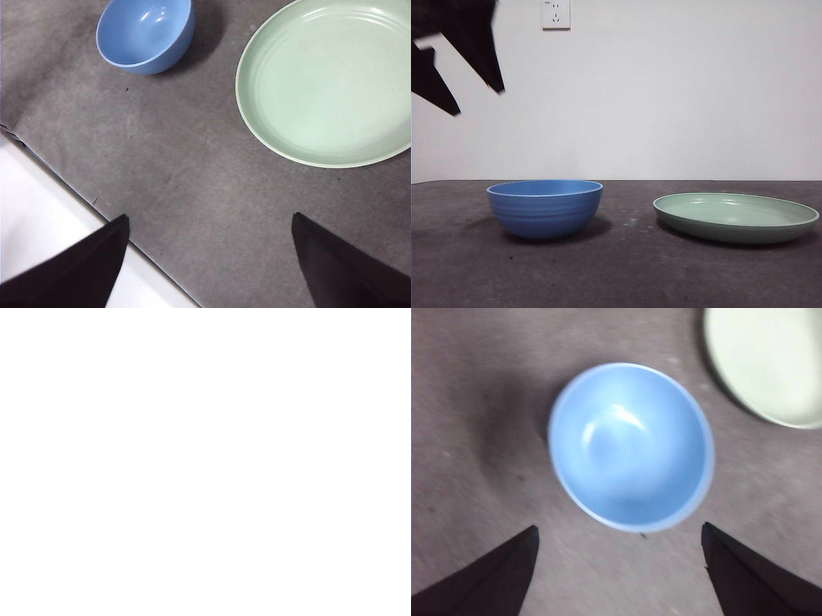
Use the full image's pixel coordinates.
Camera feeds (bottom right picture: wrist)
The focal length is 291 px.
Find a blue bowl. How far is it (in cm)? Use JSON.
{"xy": [630, 445], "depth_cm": 28.5}
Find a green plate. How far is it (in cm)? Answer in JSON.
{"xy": [771, 360], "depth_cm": 35.4}
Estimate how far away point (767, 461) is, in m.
0.33
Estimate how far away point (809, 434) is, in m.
0.35
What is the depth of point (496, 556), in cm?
9.4
